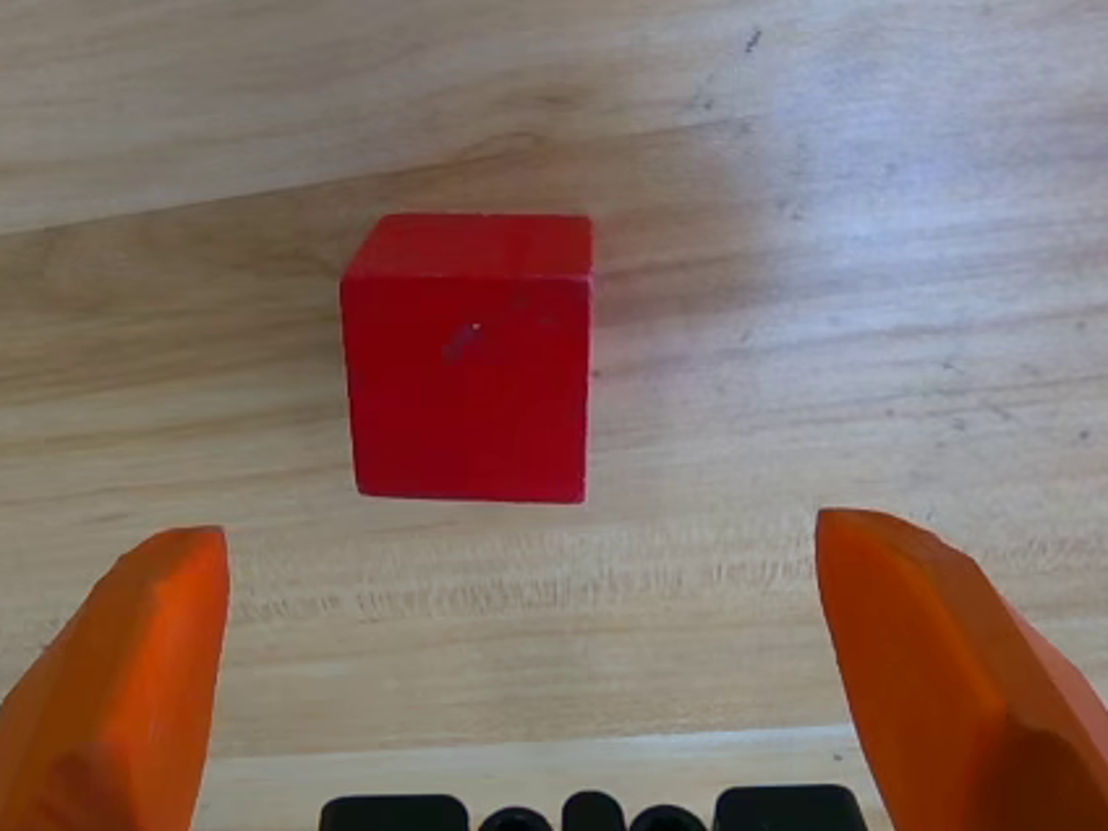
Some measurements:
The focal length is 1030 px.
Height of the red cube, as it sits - 5 centimeters
